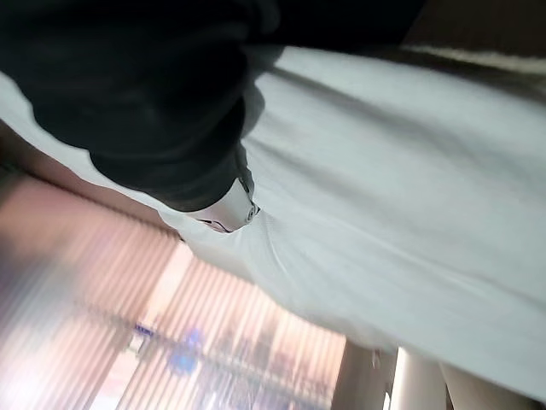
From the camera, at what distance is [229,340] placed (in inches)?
60.94

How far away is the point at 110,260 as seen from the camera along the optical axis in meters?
1.532

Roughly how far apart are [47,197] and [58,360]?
34.44 inches

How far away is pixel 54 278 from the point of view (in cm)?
143.2

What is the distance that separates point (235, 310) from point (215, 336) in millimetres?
181

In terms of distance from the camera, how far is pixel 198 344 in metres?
1.509

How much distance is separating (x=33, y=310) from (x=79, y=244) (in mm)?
380

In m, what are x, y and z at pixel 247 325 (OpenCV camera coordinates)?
(-0.075, 0.630, 1.594)

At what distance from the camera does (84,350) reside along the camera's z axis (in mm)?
1385

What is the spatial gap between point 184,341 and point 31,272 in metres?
0.882

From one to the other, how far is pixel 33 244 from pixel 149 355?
863mm

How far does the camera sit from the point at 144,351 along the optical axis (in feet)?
4.708

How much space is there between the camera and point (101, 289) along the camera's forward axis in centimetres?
147.8

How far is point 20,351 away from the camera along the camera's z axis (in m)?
1.313

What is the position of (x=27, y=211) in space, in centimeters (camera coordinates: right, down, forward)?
(-128.7, -3.8, 148.9)

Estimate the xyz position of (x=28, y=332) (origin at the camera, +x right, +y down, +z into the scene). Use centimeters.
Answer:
(-115.9, 57.1, 134.1)

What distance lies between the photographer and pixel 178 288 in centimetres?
157.6

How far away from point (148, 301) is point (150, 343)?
223 millimetres
